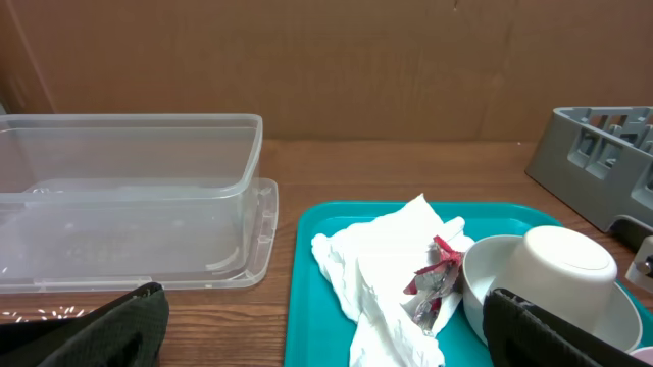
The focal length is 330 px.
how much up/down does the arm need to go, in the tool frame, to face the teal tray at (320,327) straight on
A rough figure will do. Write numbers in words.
fifteen centimetres down
